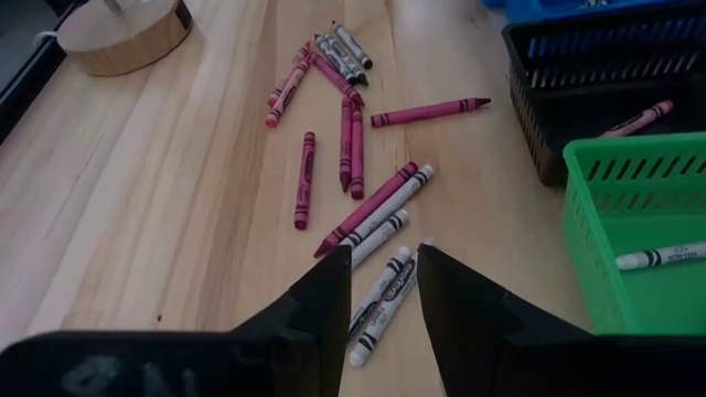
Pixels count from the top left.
- What's the spacing between the jaw tips and the pinkish crayon seen at <464, 105>? Measure in m.
- 0.199 m
- With 0.1 m more along my pointing direction, would I still be short of the green tray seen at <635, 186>? Yes or no?
- no
- In 3D, how far are the fingertips from the white crayon seen at <395, 265>? Measure in m.
- 0.098 m
